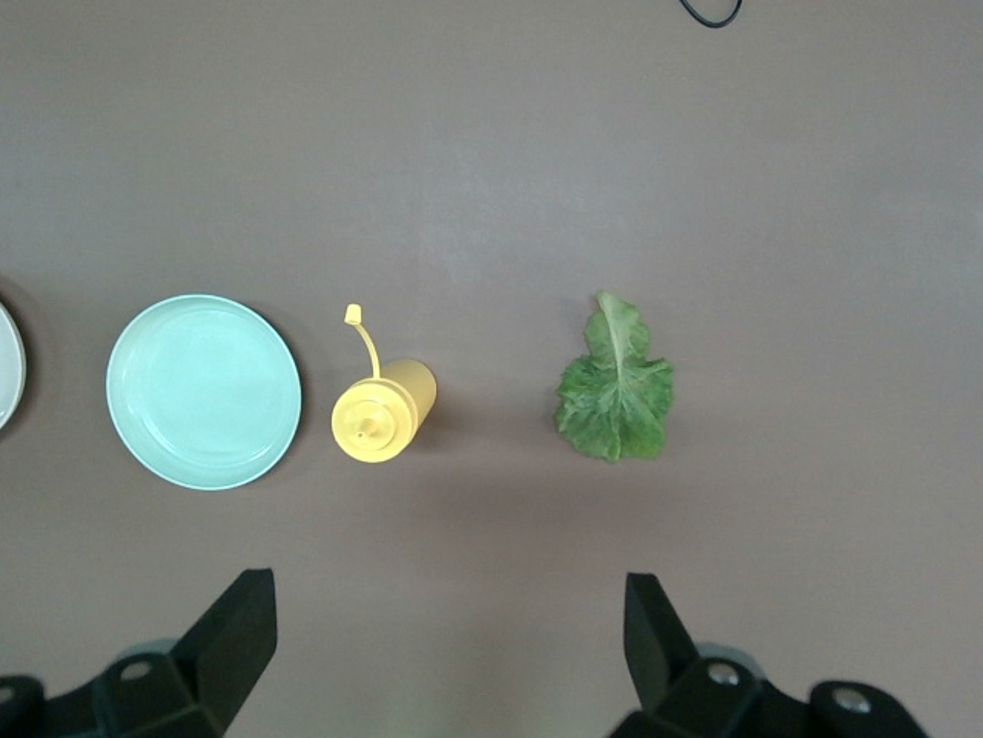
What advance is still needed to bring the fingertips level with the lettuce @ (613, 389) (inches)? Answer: 16.7 in
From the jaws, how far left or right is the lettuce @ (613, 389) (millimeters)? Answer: 132 mm to the right
